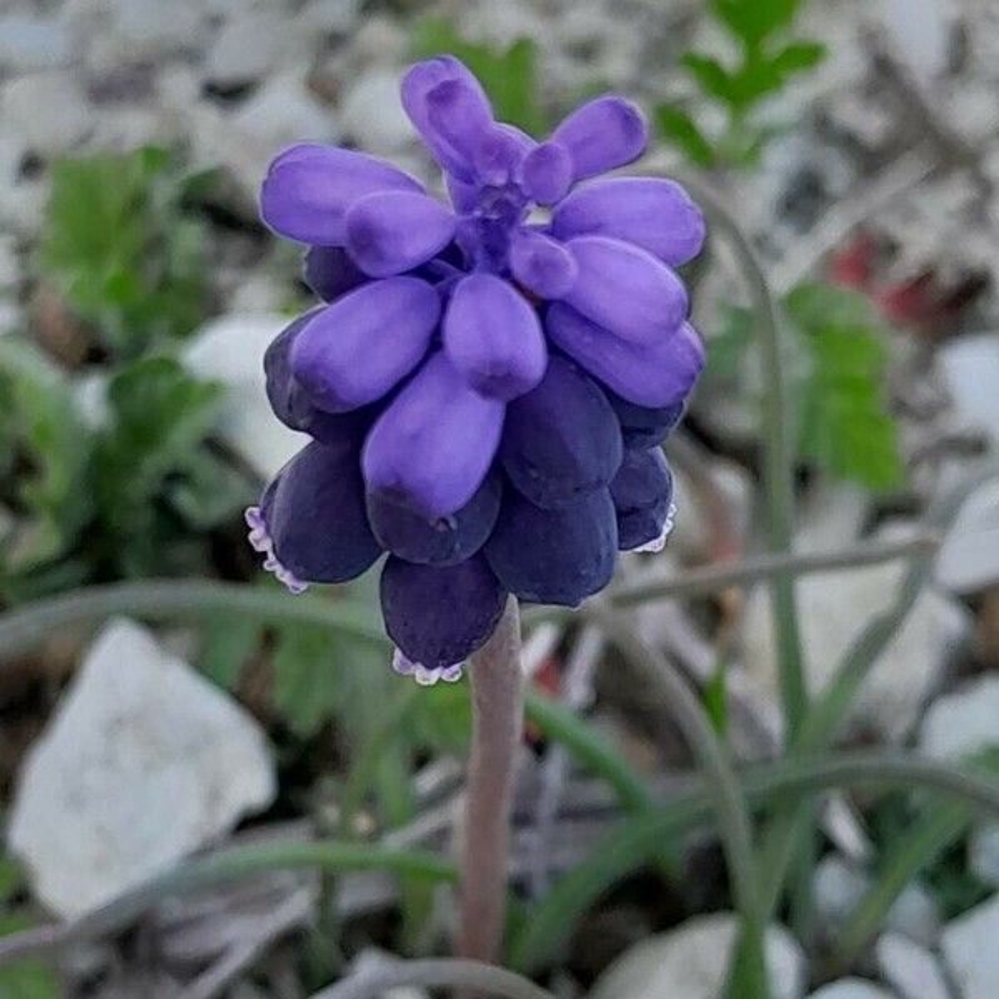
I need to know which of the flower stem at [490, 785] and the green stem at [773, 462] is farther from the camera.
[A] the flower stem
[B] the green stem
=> [B]
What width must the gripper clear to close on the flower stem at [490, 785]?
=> 2 mm
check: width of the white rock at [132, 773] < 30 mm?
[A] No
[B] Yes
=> [B]
